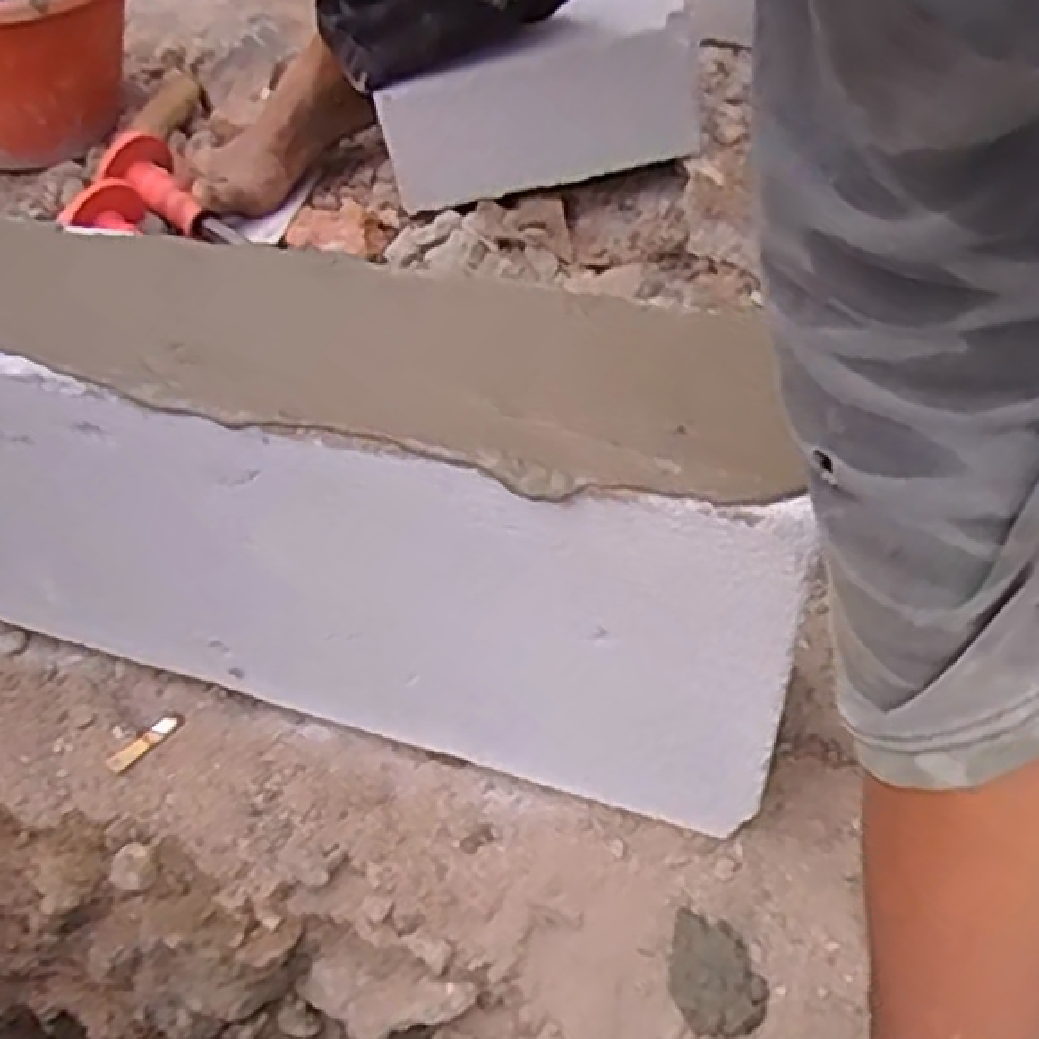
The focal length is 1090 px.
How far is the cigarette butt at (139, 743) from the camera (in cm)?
55.4
